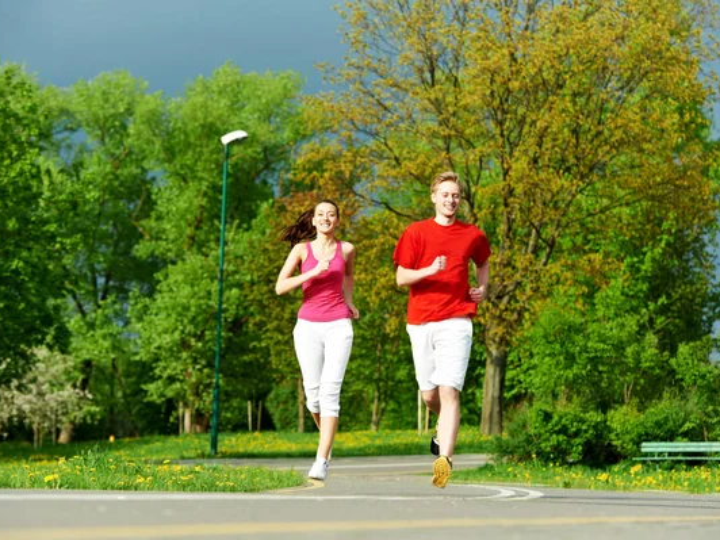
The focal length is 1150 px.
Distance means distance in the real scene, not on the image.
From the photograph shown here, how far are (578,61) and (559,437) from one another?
45.0ft

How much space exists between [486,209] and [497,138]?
6.42 ft

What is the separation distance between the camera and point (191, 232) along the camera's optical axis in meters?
49.8

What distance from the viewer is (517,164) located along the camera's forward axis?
94.5 feet

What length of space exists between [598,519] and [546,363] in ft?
76.5

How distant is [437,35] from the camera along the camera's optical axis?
30.7 m

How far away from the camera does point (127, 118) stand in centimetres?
5369

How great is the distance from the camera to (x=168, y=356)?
153ft

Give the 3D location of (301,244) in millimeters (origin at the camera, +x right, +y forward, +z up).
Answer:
(-482, 9410, 211)

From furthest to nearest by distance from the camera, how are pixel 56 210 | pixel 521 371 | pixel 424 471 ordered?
pixel 521 371 → pixel 56 210 → pixel 424 471

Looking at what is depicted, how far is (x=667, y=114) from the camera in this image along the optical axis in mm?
29300

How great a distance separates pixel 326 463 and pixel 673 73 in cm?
2233

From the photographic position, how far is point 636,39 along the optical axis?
29059mm

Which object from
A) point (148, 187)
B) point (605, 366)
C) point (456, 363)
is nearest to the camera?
point (456, 363)

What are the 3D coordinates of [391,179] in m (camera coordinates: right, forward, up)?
(0.84, 30.29, 2.39)

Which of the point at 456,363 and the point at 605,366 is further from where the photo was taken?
the point at 605,366

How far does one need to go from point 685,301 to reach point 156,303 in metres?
21.5

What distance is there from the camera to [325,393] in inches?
362

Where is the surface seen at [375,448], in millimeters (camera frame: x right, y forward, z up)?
(384, 28410, -4413)

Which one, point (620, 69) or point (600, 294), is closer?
point (620, 69)

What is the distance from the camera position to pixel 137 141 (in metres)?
51.2

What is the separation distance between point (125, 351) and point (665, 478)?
39530 mm

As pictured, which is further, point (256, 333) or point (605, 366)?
point (256, 333)
